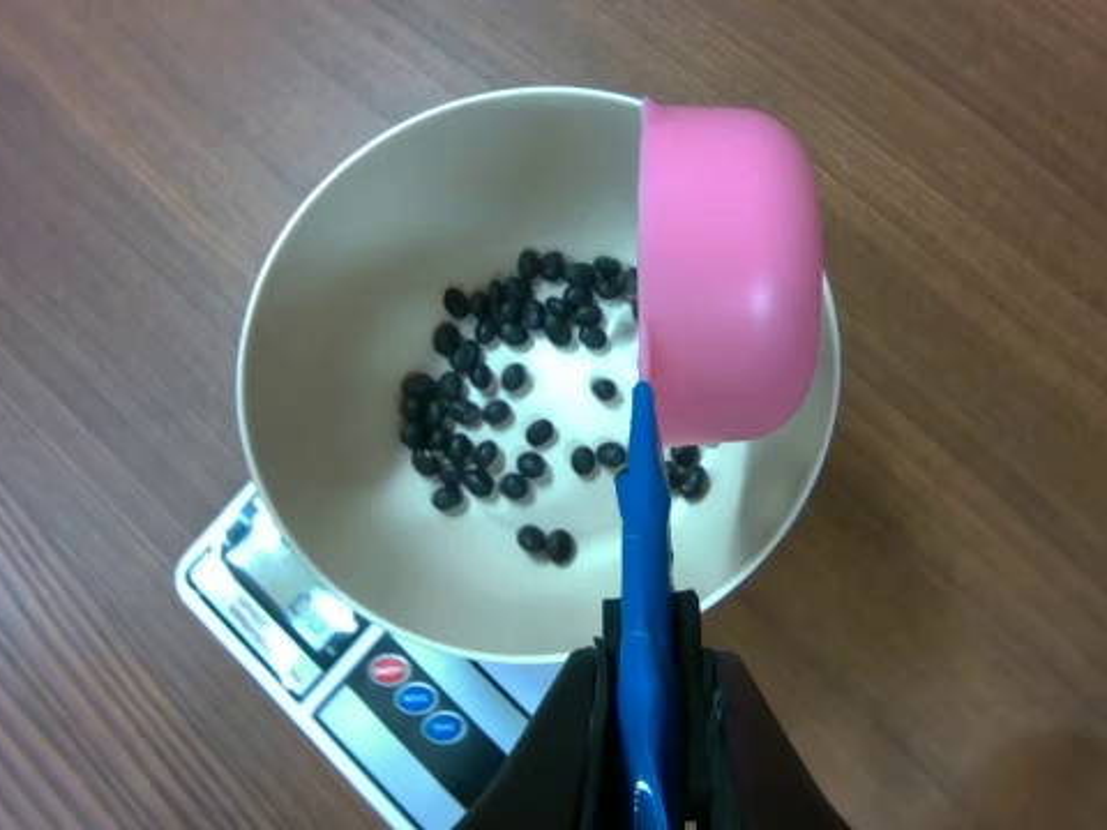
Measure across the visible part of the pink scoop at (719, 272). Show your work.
True span: about 3.3 cm
Edge pixels: (639, 272), (822, 272)
Span in the image = 822 - 639 = 183 px
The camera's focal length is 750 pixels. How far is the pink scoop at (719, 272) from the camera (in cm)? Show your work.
Depth = focal length * true span / span in the image = 750 * 3.3 / 183 = 13.5 cm
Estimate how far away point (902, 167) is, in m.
0.335
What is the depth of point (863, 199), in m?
0.331
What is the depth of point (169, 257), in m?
0.328
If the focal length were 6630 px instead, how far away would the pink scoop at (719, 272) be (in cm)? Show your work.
Depth = focal length * true span / span in the image = 6630 * 3.3 / 183 = 119.6 cm
